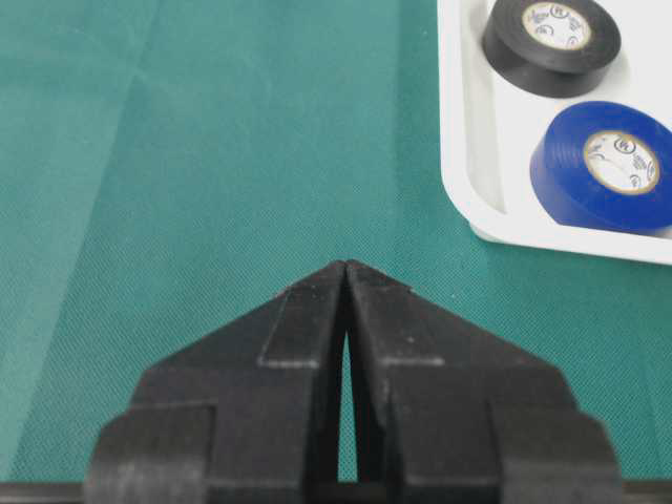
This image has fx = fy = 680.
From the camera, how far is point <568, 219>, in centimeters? 30.5
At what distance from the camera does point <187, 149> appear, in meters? 0.313
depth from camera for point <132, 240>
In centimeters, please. 28.5
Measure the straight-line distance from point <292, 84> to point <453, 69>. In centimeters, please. 8.3
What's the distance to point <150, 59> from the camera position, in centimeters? 33.7
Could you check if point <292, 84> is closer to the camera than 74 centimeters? Yes
